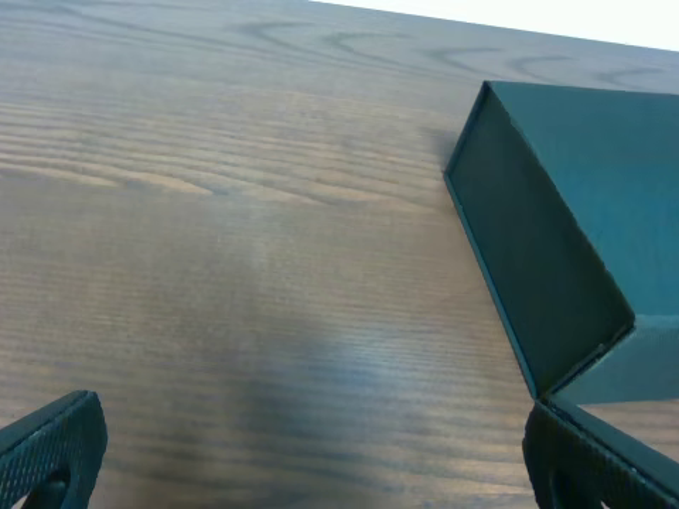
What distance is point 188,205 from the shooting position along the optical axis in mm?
295

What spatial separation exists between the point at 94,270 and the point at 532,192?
0.244 m

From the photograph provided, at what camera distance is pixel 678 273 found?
0.206 m

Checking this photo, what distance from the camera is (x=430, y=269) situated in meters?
0.295

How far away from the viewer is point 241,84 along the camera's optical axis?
1.305ft

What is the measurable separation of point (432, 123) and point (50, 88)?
31.6cm

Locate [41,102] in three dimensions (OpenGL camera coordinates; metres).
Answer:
(-0.228, 0.116, -0.335)

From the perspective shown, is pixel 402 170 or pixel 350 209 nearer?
pixel 350 209

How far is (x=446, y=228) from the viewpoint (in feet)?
1.059

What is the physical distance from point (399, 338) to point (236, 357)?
0.294 ft

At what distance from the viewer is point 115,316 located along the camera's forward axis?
0.770 feet

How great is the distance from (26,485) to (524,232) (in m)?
0.245

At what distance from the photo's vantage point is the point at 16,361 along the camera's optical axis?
210 millimetres

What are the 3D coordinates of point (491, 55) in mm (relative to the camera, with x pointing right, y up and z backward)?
(169, 222, -521)

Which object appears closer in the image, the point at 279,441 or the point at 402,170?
the point at 279,441

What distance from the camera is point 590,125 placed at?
28.0 cm

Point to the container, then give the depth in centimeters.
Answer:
[648, 242], 21.6 centimeters

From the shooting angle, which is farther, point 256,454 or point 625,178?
point 625,178
